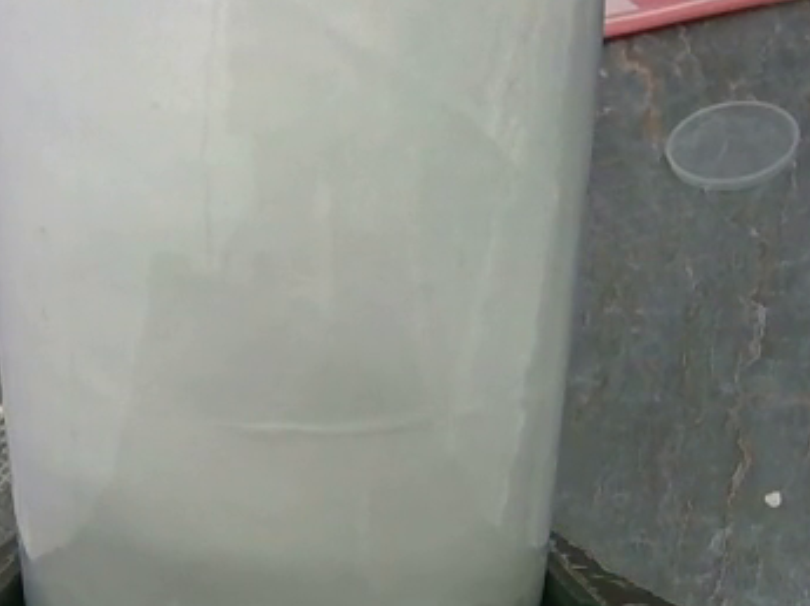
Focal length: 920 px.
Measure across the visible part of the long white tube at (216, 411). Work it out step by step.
True size ≈ 5.9 cm
Opposite edges: (8, 411), (559, 411)
Size in the image = 559 - 8 = 551 px
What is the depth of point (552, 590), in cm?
10.7
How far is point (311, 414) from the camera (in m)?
0.084
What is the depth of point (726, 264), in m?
0.458
